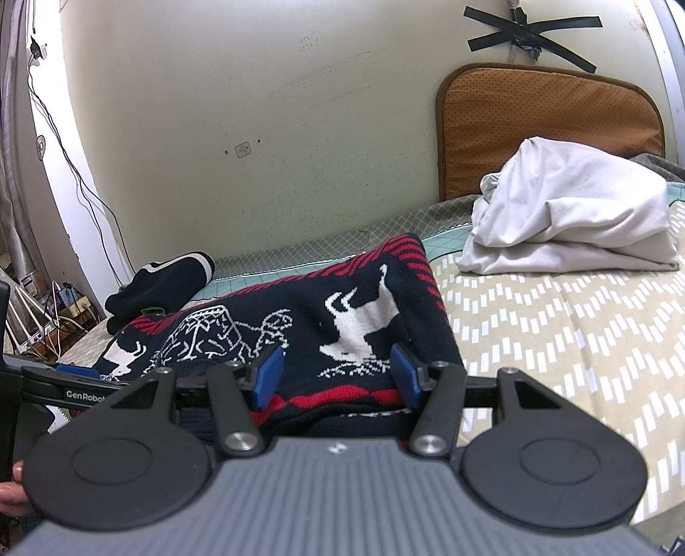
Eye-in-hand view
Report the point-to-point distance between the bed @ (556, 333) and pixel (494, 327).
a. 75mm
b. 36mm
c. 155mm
b.
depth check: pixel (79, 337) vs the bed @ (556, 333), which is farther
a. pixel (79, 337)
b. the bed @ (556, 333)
a.
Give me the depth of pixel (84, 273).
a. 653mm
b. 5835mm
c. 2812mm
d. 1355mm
a.
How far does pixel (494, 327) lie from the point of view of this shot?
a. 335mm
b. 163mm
b.
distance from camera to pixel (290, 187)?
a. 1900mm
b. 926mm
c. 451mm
c.
